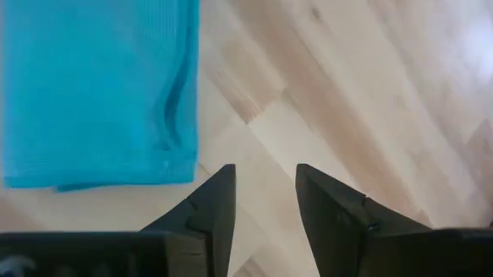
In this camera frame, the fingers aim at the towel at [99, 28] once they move up.
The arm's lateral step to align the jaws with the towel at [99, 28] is 9.3 centimetres to the left.
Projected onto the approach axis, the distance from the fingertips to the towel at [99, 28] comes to 7.4 centimetres.
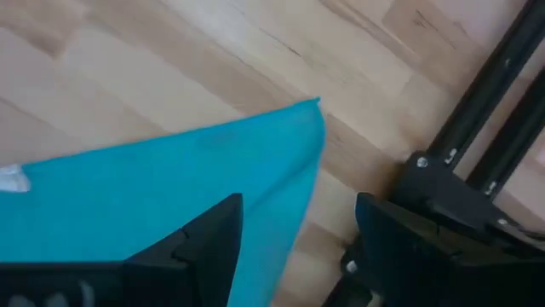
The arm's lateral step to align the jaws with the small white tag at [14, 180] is 19.9 centimetres to the left.
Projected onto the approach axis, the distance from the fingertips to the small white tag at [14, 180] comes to 8.3 centimetres.
